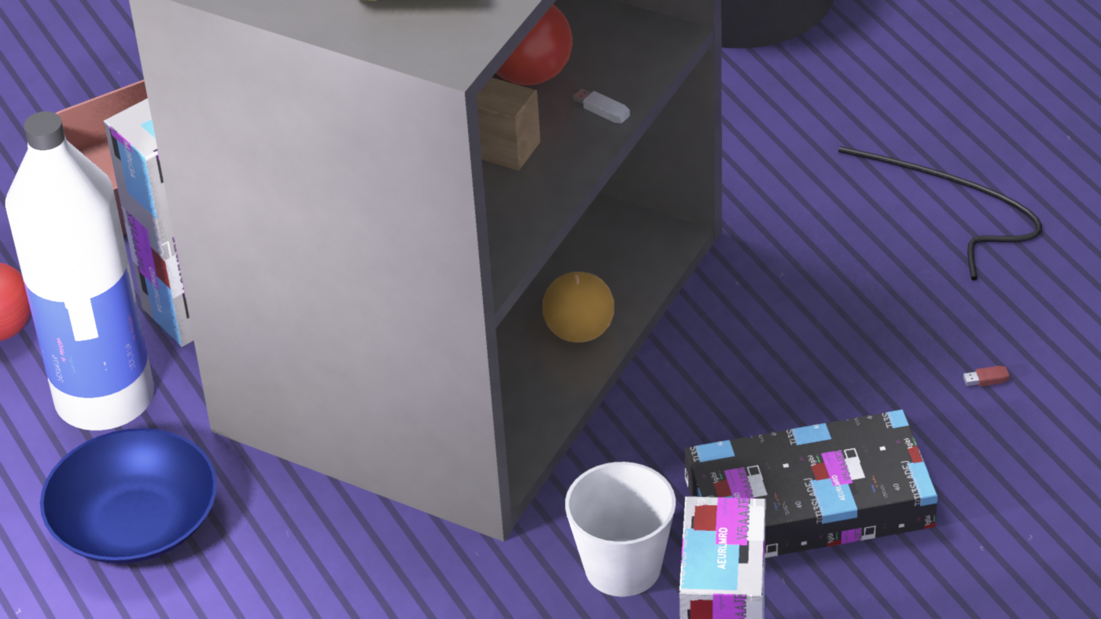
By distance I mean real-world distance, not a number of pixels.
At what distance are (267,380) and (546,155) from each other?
30.0 centimetres

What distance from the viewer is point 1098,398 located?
238.8 centimetres

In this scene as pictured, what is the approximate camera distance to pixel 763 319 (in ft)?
8.121

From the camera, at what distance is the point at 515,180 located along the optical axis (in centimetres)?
224.9

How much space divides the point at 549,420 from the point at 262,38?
1.632ft

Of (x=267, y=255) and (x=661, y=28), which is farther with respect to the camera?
(x=661, y=28)

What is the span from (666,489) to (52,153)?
1.838 ft

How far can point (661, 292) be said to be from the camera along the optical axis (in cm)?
248.4

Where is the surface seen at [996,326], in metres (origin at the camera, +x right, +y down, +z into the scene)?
(0.393, 0.015, 2.456)

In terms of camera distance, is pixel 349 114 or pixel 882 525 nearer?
pixel 349 114

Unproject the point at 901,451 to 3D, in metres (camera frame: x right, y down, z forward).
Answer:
(0.289, 0.117, 2.300)

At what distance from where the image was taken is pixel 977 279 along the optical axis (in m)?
2.497

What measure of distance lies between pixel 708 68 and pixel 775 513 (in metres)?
0.406

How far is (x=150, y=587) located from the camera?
228.4 centimetres

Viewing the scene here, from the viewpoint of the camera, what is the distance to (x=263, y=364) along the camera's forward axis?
7.560 ft

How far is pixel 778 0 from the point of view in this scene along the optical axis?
2.712 metres

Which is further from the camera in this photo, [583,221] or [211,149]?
[583,221]
